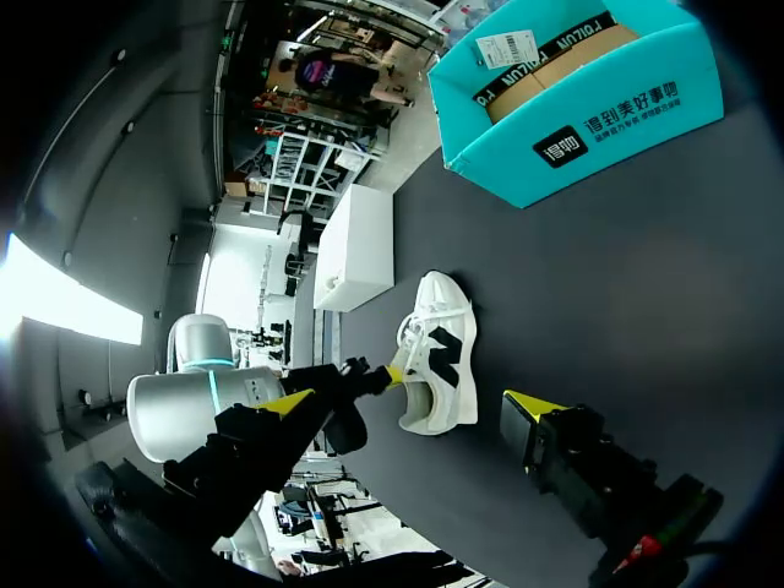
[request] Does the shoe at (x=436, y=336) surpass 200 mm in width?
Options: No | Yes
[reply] No
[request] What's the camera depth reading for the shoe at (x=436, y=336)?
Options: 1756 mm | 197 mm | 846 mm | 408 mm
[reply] 408 mm
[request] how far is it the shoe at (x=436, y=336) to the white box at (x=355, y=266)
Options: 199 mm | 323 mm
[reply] 323 mm
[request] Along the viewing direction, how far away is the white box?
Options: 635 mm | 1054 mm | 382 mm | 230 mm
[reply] 635 mm
